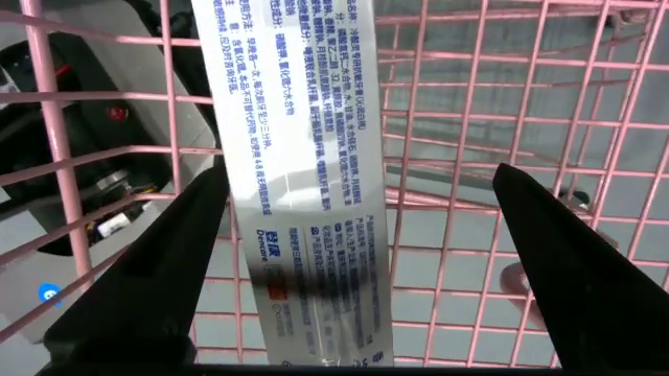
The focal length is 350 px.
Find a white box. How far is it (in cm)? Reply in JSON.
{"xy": [303, 157], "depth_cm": 8.6}
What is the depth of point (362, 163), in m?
0.088
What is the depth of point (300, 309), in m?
0.098
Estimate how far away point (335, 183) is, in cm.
8.8
